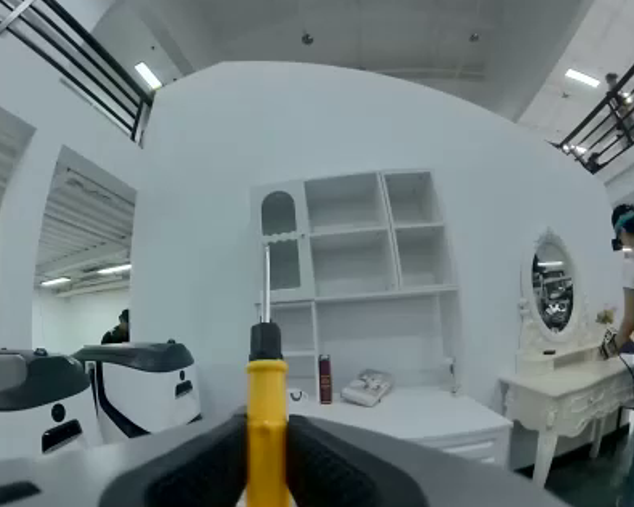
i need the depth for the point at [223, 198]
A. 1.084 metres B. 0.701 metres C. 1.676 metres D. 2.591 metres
C
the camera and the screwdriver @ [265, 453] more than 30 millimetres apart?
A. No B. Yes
B
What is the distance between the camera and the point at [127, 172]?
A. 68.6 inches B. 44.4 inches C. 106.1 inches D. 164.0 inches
A
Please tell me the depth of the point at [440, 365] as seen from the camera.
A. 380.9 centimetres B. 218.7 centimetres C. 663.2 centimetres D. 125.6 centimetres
D
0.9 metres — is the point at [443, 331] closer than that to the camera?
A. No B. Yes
A
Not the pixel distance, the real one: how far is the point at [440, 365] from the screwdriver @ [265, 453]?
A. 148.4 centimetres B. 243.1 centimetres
A
